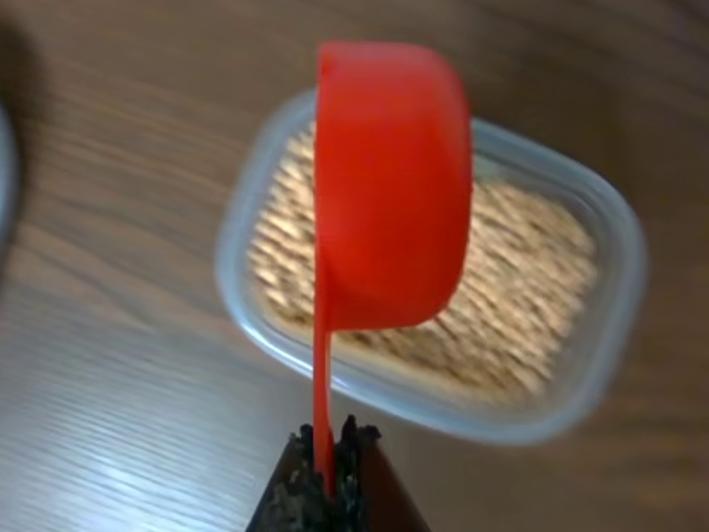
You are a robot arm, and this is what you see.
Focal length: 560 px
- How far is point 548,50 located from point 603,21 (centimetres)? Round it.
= 3
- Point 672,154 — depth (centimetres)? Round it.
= 30
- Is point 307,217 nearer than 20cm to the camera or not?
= No
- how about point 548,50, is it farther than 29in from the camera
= No
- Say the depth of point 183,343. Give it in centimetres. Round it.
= 29
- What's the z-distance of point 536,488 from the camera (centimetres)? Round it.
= 29
